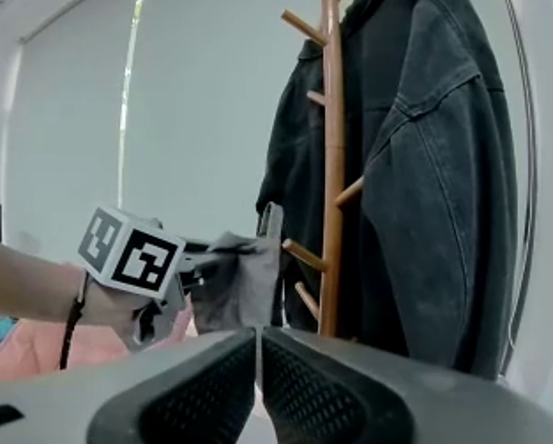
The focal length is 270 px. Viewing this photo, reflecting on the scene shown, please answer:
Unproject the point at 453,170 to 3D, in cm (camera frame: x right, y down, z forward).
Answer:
(16.0, -4.4, 21.7)

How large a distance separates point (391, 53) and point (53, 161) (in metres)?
2.131

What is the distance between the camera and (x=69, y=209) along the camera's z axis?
1.474 metres

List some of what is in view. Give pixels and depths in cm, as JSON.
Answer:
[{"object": "stand", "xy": [327, 112], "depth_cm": 43.8}]

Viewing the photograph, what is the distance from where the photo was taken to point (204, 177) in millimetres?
1126

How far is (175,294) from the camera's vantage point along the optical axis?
0.274 m

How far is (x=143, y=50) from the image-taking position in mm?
1202

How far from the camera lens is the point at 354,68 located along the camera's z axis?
0.406 meters

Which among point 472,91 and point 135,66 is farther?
point 135,66

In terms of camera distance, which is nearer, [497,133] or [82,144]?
[497,133]

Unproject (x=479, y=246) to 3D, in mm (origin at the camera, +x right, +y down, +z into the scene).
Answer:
(186, 25, 215)

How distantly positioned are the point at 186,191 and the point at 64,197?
1071mm

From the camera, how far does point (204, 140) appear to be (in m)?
1.115

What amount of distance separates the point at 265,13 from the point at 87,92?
124.5 cm

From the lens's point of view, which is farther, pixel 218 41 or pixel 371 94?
pixel 218 41

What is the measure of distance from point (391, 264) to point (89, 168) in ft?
5.645

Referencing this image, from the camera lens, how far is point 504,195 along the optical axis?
0.204 m

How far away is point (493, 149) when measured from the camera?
8.08 inches
